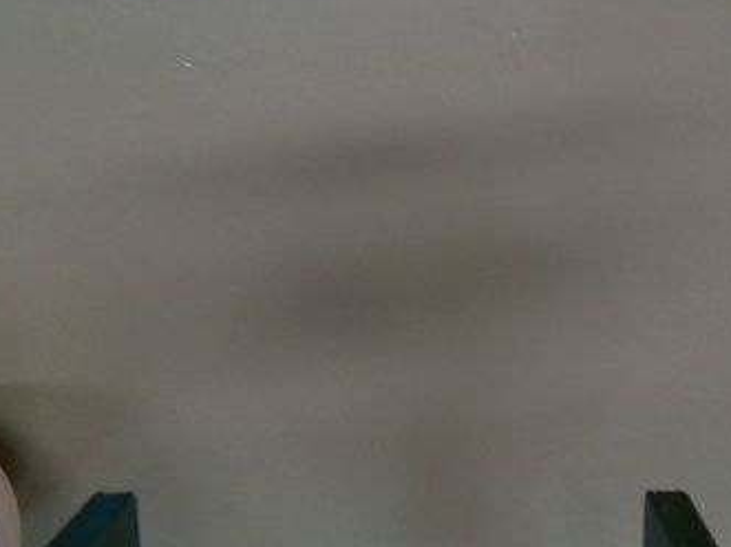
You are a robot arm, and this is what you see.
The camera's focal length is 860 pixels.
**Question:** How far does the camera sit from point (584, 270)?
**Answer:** 58.7 cm

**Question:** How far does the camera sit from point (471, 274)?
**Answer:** 59.1 cm

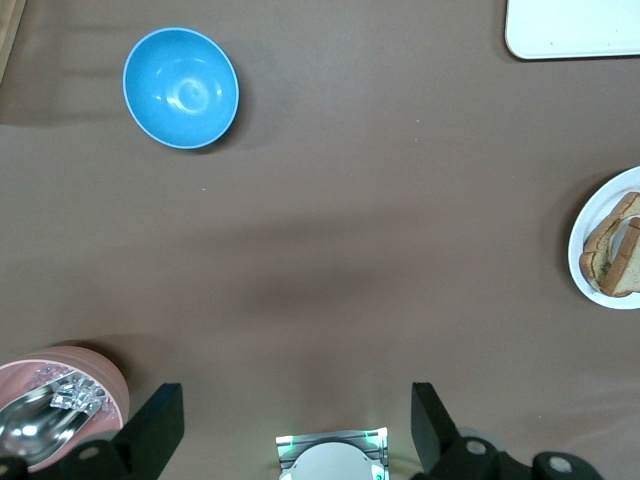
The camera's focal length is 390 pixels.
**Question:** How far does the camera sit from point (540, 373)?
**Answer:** 65.9 cm

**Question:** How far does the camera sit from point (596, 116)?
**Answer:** 54.4 cm

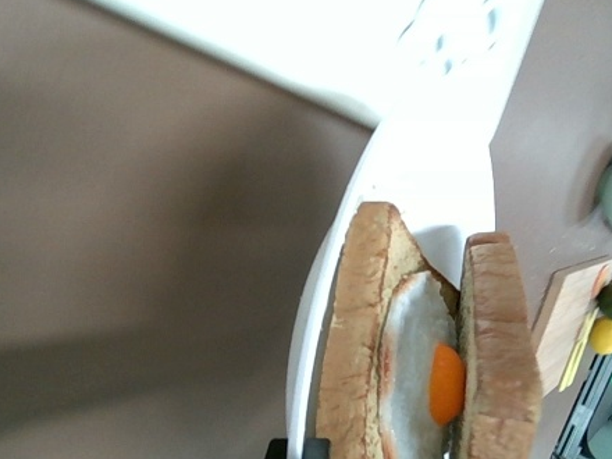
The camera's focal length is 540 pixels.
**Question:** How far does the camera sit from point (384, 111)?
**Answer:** 30.4 cm

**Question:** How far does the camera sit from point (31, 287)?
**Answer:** 19.2 cm

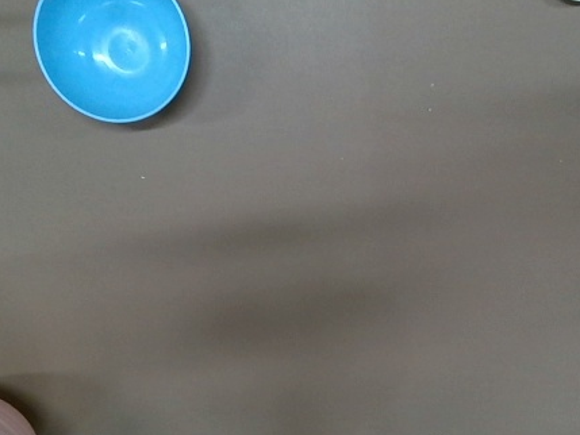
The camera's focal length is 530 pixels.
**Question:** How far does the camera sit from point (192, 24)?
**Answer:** 52.1 cm

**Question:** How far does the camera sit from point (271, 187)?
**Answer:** 55.6 cm

